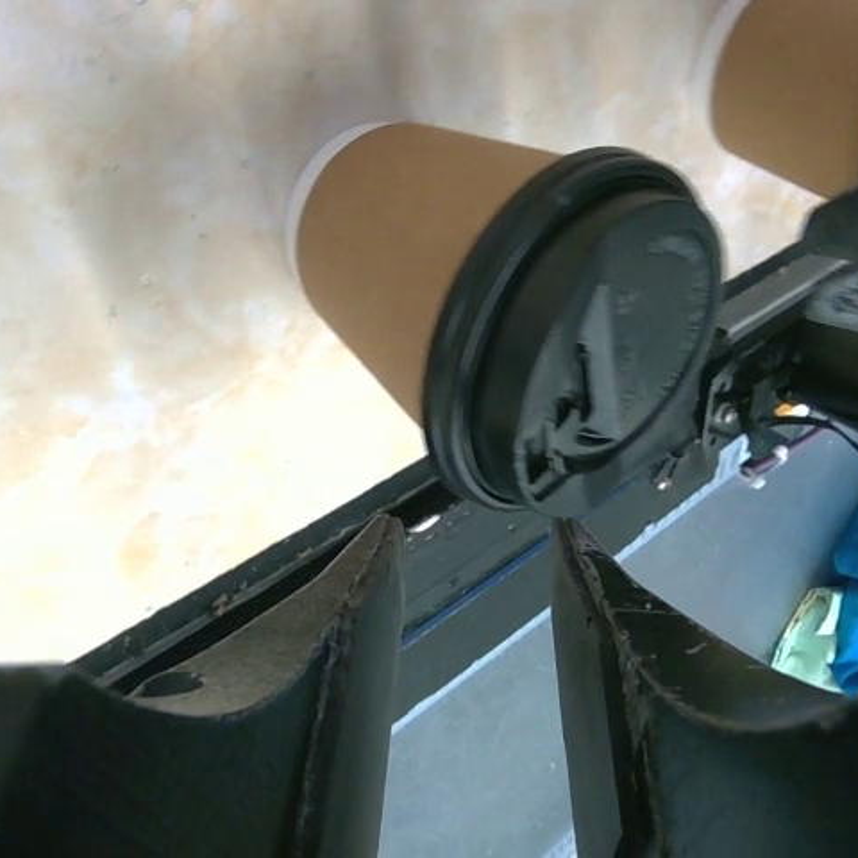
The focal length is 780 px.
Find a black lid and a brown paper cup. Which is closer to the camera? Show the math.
Black lid: at (576, 326), depth: about 15.6 cm
Brown paper cup: at (812, 52), depth: about 26.0 cm
Compare the depths: 15.6 < 26.0
Closer: black lid
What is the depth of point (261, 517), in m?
0.27
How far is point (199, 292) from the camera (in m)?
0.21
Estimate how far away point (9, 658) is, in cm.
23.1
